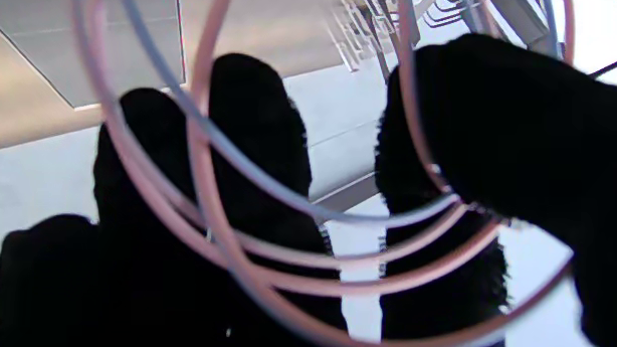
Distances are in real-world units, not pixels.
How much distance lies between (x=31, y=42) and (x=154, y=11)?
0.123 metres

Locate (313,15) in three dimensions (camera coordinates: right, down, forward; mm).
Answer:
(5, -203, 695)

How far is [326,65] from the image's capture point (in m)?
0.688

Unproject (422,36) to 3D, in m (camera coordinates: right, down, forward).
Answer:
(0.201, -0.243, 0.965)

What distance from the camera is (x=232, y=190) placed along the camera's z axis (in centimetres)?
9.2

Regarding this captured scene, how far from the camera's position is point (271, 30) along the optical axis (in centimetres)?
63.4

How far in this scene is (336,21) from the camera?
728 mm

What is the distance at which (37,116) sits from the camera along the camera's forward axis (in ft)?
1.429

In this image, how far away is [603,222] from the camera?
0.210 feet

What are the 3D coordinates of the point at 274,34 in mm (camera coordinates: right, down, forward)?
(-40, -164, 637)

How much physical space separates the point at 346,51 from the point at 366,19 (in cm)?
9.9

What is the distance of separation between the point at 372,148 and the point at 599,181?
65.1cm

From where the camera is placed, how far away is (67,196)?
43.8 centimetres

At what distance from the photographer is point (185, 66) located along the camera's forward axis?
53.8 cm

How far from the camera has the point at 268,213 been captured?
94 millimetres
